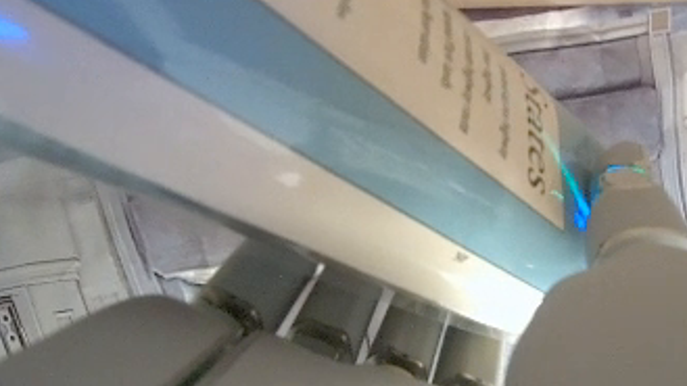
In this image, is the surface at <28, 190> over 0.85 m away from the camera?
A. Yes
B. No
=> B. No
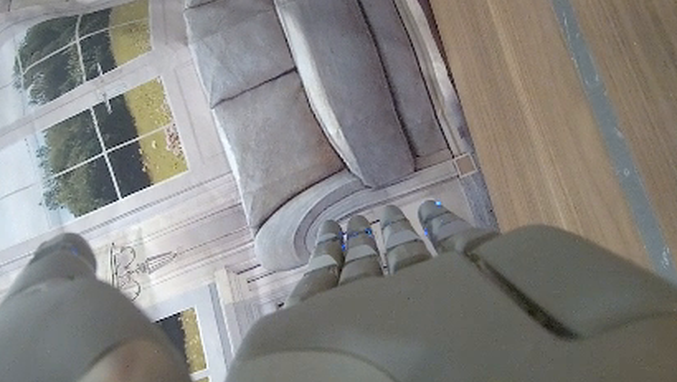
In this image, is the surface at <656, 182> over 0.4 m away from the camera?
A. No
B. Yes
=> A. No
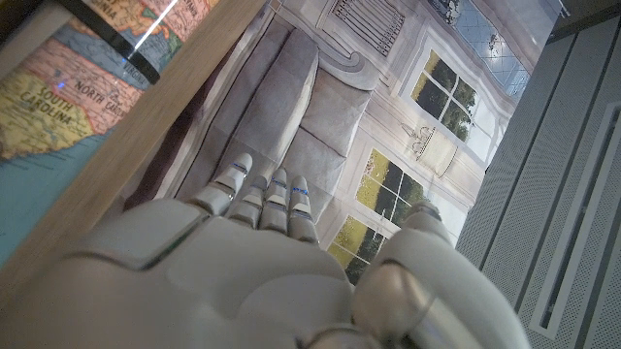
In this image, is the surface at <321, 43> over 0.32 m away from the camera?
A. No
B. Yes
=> B. Yes
